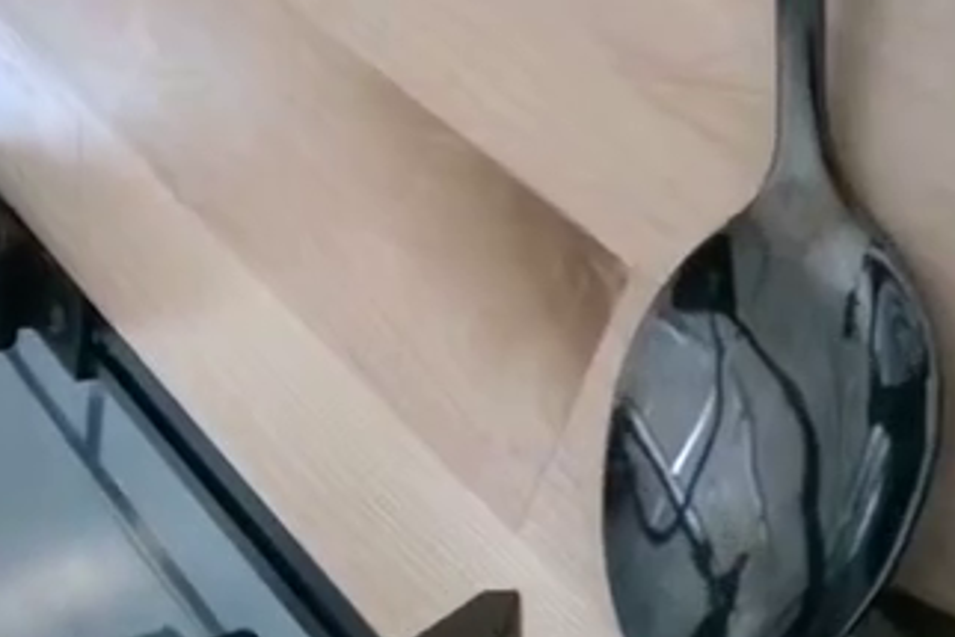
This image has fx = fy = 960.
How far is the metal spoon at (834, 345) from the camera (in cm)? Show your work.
Actual span ≈ 3.1 cm
Opposite edges: (666, 286), (937, 382)
Apparent span = √((937 - 666)² + (382 - 286)²) = 288 px
Distance = focal length · actual span / apparent span = 960 · 3.1 / 288 = 10.3 cm
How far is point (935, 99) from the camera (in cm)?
8.9
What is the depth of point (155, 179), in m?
0.184
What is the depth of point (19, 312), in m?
0.227
